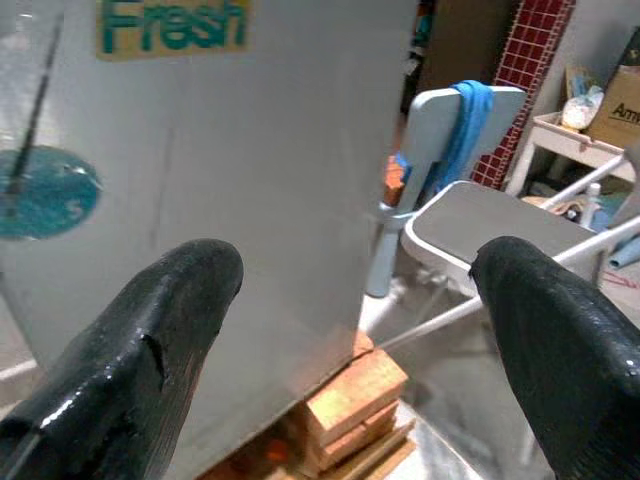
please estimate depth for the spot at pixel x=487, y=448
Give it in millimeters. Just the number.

857

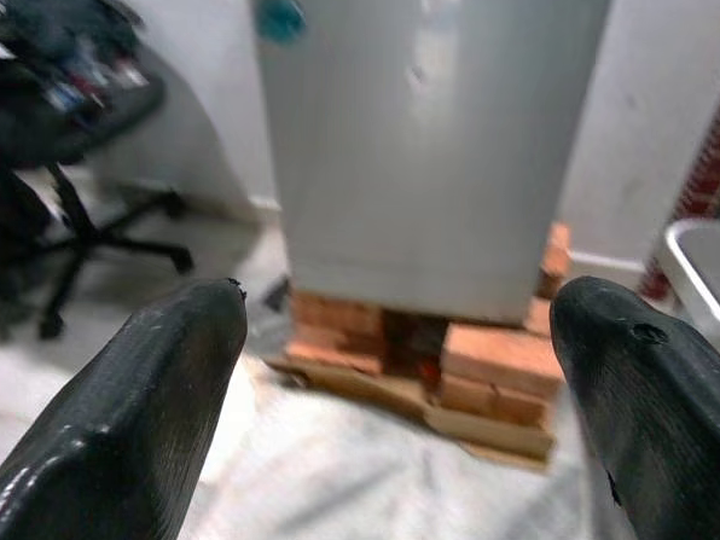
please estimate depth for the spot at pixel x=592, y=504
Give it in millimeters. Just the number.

795

